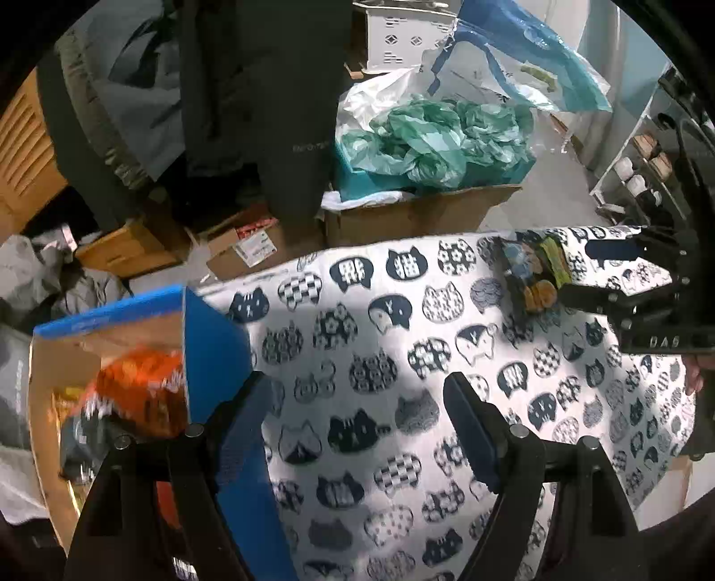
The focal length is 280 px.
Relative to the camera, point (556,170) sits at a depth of 882 mm.
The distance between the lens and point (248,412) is 89 mm.
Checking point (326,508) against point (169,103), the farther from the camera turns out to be point (169,103).
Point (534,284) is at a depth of 220 mm.
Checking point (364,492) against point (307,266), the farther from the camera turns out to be point (307,266).
